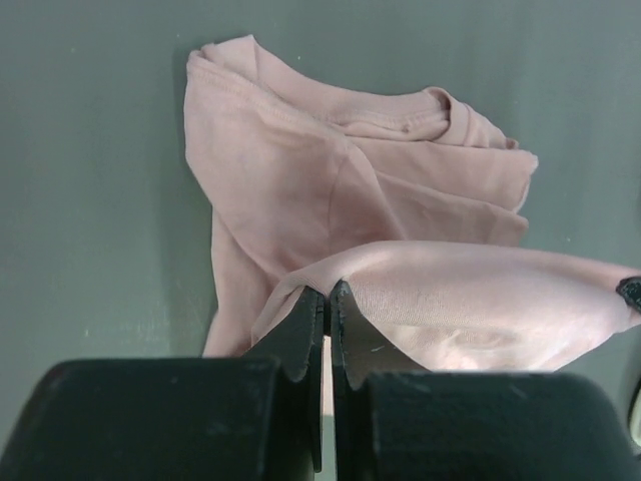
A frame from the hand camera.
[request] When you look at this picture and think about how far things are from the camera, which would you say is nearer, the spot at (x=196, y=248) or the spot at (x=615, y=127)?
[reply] The spot at (x=196, y=248).
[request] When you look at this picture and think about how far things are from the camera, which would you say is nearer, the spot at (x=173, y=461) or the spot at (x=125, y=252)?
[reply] The spot at (x=173, y=461).
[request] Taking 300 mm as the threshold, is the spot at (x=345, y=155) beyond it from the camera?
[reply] No.
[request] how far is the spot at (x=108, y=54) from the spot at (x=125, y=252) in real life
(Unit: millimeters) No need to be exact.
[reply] Approximately 106 mm.
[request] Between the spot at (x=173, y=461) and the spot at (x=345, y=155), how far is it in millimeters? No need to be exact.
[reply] Approximately 224 mm.
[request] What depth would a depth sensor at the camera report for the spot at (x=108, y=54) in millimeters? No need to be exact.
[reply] Approximately 203 mm.
